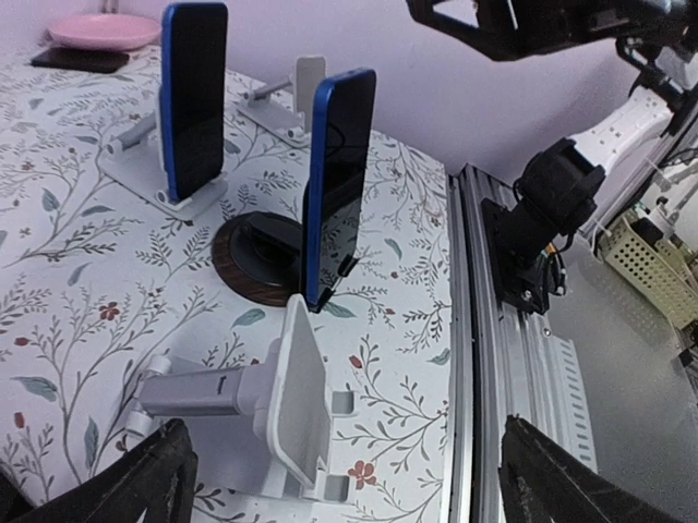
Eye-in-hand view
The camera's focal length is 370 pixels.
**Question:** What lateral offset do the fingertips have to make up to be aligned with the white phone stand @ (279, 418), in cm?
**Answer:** left 2.0 cm

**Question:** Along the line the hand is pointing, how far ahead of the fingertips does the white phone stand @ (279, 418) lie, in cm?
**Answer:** 1.1 cm

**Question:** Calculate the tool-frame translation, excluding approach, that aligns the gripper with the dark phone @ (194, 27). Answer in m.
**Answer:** left 0.102 m, up 0.138 m

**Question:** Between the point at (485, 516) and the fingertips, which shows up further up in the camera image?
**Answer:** the fingertips

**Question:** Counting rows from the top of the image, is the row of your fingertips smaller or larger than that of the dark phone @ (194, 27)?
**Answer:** larger

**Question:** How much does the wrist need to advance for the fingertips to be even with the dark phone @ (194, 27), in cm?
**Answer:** 18.5 cm

